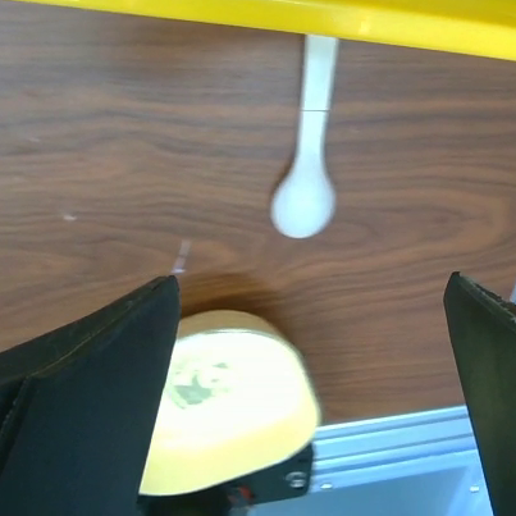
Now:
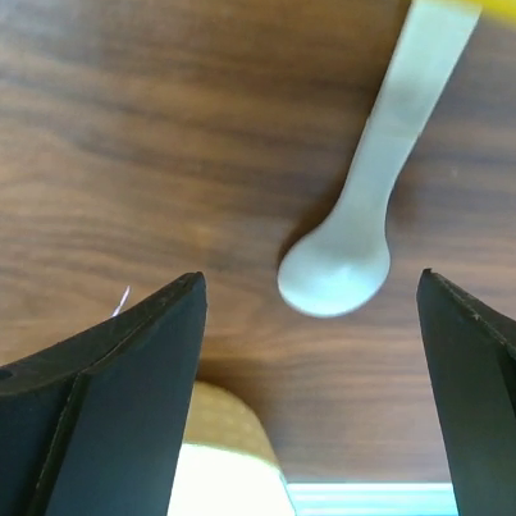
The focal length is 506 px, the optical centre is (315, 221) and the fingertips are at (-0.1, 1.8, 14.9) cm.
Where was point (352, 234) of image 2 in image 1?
[309, 180]
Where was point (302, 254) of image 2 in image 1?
[283, 198]
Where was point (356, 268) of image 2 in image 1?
[316, 203]
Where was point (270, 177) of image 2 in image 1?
[256, 150]
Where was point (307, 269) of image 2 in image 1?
[288, 208]
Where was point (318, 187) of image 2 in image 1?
[282, 153]
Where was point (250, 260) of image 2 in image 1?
[254, 207]
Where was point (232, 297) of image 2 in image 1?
[246, 237]
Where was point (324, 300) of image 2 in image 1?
[302, 227]
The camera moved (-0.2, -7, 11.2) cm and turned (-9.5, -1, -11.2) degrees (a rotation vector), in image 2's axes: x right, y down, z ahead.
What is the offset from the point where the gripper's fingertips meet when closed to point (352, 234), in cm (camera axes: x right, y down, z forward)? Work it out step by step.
Match in image 1: (309, 180)
Lens distortion: small
Without the rotation = (309, 180) rotated by (9.5, 1, 11.2) degrees = (334, 95)
Disparity in y = 95 - 234 = -139 px
Pixels from centre = 95 - 221 = -126 px
Depth = (focal length × move down - pixels from centre × move ahead) / disparity = (506 × (-7) - (-126) × 11.2) / (-139) = (-3542 - (-1411.2)) / (-139) = -2130.8 / (-139) = 15.3 cm
Right of the camera = (x - centre x) × depth / focal length = (352 - 315) × 15.3 / 506 = 1.1 cm
Down from the camera = (y - centre y) × depth / focal length = (234 - 221) × 15.3 / 506 = 0.4 cm
Offset = (right, down, depth) - fingertips = (1.1, 0.4, 15.3) - (-0.1, 1.8, 14.9) = (1.2, -1.4, 0.4) cm
Would closing now pinch that exact spot? maybe
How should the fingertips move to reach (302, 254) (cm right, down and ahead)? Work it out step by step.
Match in image 1: (283, 198)
Lens distortion: small
Without the rotation = (283, 198) rotated by (9.5, 1, 11.2) degrees = (305, 108)
Disparity in y = 108 - 254 = -146 px
Pixels from centre = 108 - 221 = -113 px
Depth = (focal length × move down - pixels from centre × move ahead) / disparity = (506 × (-7) - (-113) × 11.2) / (-146) = (-3542 - (-1265.6)) / (-146) = -2276.4 / (-146) = 15.6 cm
Right of the camera = (x - centre x) × depth / focal length = (302 - 315) × 15.6 / 506 = -0.4 cm
Down from the camera = (y - centre y) × depth / focal length = (254 - 221) × 15.6 / 506 = 1.0 cm
Offset = (right, down, depth) - fingertips = (-0.4, 1.0, 15.6) - (-0.1, 1.8, 14.9) = (-0.3, -0.8, 0.7) cm
Would closing now pinch that exact spot? maybe
